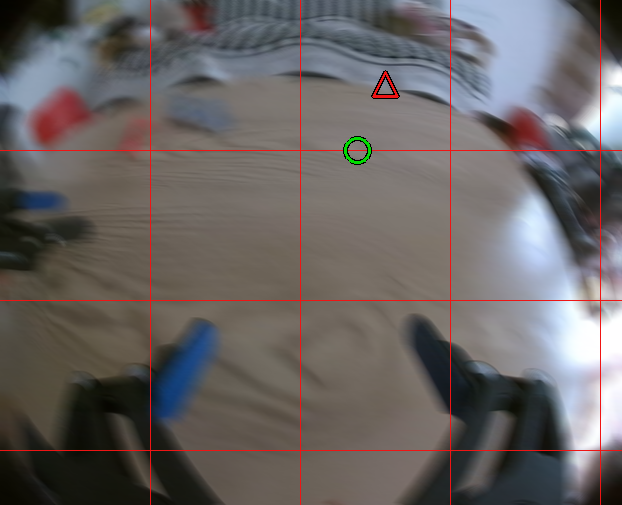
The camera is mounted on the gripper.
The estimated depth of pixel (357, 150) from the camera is 220mm.
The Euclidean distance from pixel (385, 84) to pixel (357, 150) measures 667mm.
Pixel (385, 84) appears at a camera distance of 634mm.
